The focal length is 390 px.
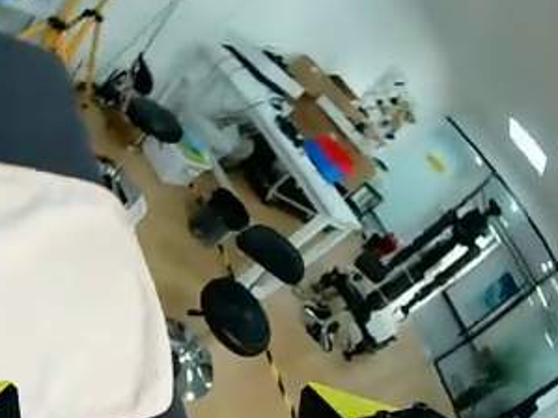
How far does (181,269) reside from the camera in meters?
1.813

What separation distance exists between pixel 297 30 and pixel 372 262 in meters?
1.811

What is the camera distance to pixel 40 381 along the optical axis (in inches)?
10.51

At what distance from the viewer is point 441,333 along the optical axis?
171.56 inches

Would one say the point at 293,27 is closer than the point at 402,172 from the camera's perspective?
Yes

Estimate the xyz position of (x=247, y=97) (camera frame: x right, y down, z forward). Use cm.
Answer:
(-14.8, -59.6, 206.2)

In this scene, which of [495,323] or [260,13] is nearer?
[260,13]

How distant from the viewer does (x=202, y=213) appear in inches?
82.58

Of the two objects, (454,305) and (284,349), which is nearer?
(284,349)

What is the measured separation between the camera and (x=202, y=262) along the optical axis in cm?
198.0

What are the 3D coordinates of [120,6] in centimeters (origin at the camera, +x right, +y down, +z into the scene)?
(-87.9, -129.4, 207.2)

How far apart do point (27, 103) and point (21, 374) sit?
1.524ft

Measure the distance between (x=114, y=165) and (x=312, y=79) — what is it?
1.763m

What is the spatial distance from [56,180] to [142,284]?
0.185 m

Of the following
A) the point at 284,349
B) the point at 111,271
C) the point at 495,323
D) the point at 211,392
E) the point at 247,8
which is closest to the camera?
the point at 111,271

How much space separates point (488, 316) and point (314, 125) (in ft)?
10.241

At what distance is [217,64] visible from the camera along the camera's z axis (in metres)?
2.235

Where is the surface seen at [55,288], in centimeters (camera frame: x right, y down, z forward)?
(-22.6, 7.9, 34.8)

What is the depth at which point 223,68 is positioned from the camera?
218.6 centimetres

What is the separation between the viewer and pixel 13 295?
11.87 inches

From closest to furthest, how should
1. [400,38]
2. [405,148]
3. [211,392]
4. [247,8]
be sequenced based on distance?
[211,392], [247,8], [400,38], [405,148]

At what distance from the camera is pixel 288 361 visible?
6.626 feet

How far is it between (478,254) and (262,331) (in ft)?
6.392
